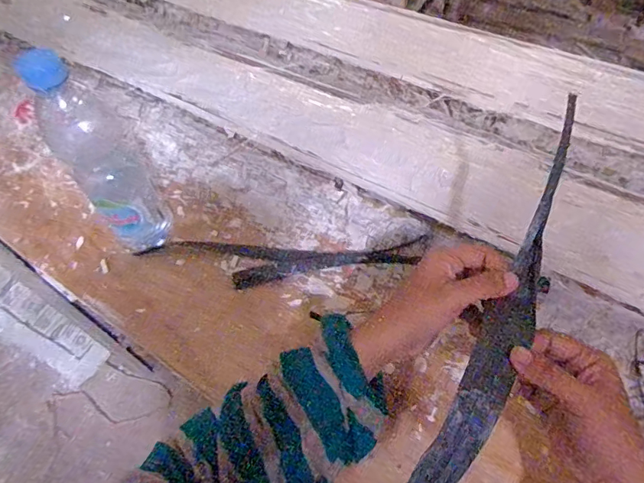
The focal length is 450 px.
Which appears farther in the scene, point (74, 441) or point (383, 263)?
point (74, 441)

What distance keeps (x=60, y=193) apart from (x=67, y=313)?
1.019 m

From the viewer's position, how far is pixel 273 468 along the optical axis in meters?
0.367

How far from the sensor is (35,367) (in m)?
1.385

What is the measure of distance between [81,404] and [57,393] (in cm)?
10.2

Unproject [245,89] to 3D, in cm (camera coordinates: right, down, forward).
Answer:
(-10.3, -20.6, 60.4)

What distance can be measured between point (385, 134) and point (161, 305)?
32.9cm

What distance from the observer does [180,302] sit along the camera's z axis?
50.3cm

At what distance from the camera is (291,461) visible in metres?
0.373

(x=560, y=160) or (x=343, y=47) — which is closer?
(x=560, y=160)

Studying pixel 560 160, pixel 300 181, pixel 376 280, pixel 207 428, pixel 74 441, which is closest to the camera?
pixel 560 160

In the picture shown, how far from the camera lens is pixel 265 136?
0.565 meters

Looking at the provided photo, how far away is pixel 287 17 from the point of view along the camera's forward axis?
0.688 metres

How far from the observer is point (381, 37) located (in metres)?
0.661

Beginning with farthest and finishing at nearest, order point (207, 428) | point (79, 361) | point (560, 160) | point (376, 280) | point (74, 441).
point (79, 361) > point (74, 441) > point (376, 280) > point (207, 428) > point (560, 160)

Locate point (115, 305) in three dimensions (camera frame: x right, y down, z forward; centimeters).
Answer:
(-23.8, 7.4, 51.5)

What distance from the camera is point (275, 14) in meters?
0.692

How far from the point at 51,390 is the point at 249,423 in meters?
1.268

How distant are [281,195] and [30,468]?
3.920 feet

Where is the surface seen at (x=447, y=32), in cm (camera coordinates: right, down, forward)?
(17.7, -29.5, 63.0)

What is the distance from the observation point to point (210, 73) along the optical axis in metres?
0.630

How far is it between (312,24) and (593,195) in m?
0.466

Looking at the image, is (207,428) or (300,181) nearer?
(207,428)
